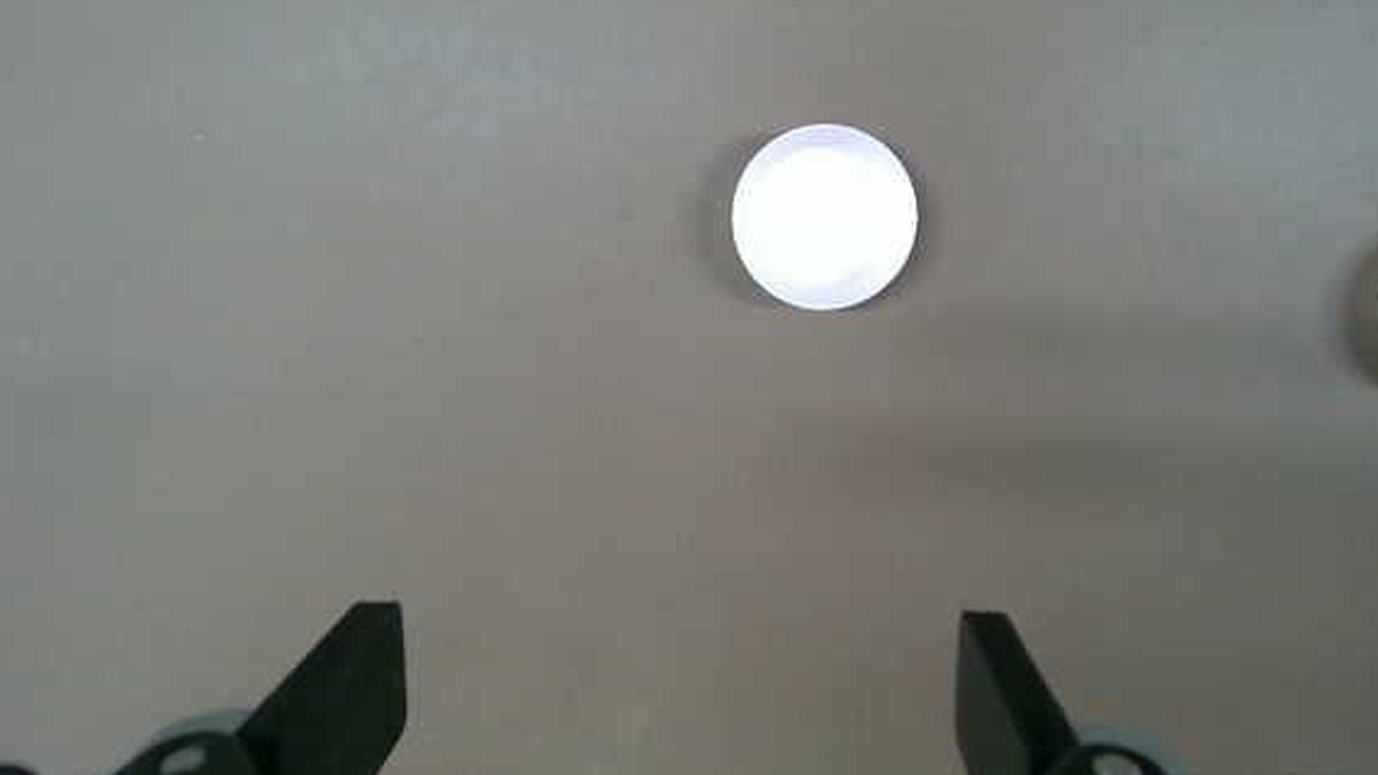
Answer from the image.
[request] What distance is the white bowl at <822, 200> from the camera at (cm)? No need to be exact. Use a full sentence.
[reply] The white bowl at <822, 200> lies at roughly 65cm from the camera.
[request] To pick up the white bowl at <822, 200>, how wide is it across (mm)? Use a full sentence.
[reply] The white bowl at <822, 200> is approximately 124mm in width.
